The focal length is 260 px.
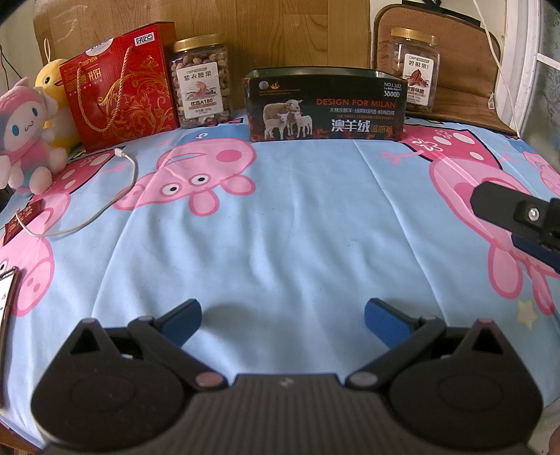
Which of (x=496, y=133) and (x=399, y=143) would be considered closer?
(x=399, y=143)

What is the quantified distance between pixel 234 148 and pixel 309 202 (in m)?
0.137

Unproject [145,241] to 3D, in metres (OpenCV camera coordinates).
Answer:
(-0.112, 0.001, 0.185)

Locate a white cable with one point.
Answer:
(105, 207)

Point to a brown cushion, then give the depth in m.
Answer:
(466, 70), 0.401 m

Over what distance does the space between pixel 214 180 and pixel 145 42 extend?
27.4 cm

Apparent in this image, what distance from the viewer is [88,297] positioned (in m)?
0.148

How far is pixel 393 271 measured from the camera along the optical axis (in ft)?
0.529

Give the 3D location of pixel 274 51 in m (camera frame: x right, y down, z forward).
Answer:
(-0.024, -0.364, 0.407)

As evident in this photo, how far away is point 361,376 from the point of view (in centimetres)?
6.0

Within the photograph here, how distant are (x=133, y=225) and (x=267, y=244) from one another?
122mm

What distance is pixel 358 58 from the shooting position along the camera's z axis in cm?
42.3

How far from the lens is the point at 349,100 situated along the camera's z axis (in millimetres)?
263

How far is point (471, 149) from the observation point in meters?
0.292

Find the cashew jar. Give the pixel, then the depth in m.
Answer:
[202,82], 0.320 m

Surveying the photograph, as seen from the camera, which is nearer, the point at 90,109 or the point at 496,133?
the point at 90,109

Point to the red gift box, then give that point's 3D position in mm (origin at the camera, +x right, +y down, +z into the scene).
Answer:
[123,84], at (-259, -247, 296)

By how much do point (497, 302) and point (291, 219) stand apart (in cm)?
17.0

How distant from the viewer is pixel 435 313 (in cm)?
13.9

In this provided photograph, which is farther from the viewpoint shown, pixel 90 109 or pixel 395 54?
pixel 395 54

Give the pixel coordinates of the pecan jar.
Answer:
(415, 70)

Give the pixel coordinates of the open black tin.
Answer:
[326, 105]

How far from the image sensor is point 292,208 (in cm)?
20.6
